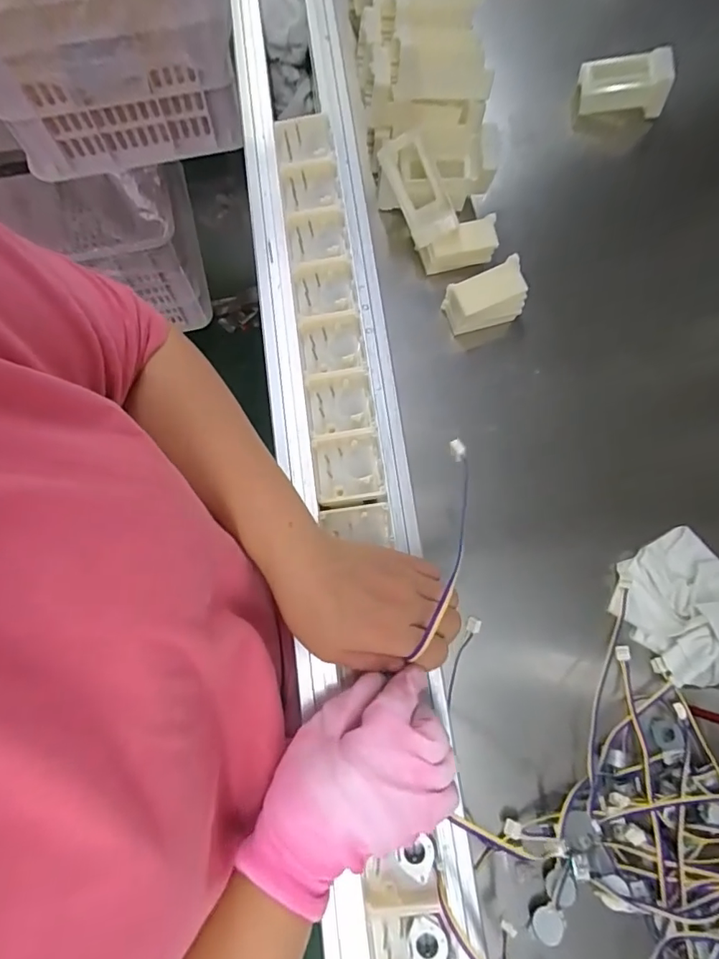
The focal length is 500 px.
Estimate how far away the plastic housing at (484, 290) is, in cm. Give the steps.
Edge pixels: (447, 319), (526, 282)
Physical span ≈ 9.3 cm
Span in the image = √((526 - 447)² + (319 - 282)²) = 87 px
Depth = focal length · physical span / span in the image = 500 · 9.3 / 87 = 53.4 cm
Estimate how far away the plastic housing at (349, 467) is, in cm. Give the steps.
Edge pixels: (342, 432), (353, 504)
Physical span ≈ 5.5 cm
Span in the image = √((353 - 342)² + (504 - 432)²) = 73 px
Depth = focal length · physical span / span in the image = 500 · 5.5 / 73 = 37.7 cm
